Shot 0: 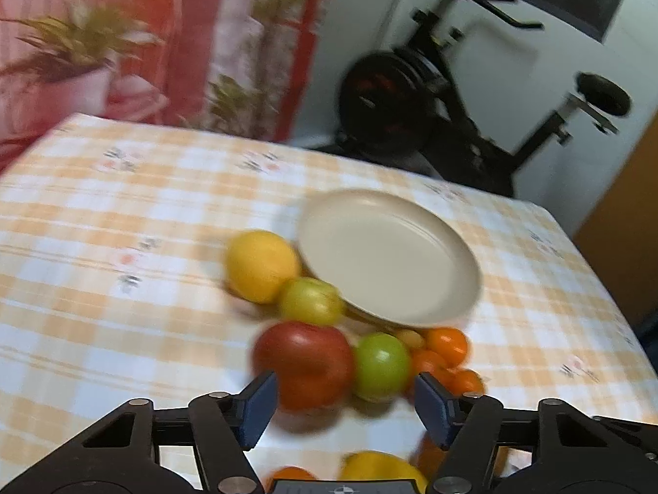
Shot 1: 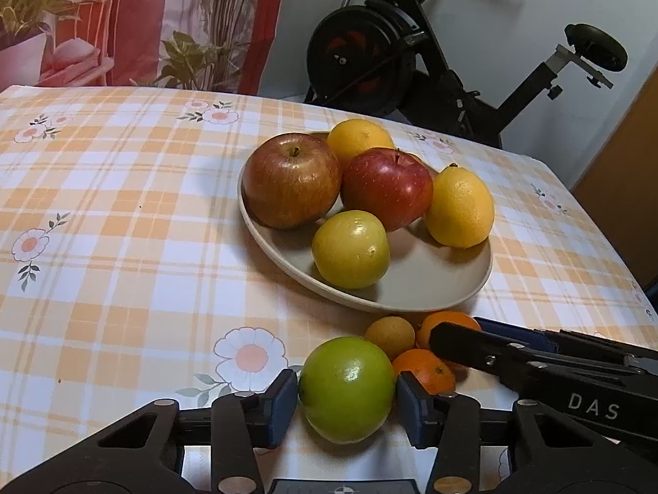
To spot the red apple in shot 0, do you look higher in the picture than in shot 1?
No.
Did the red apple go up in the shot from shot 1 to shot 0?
No.
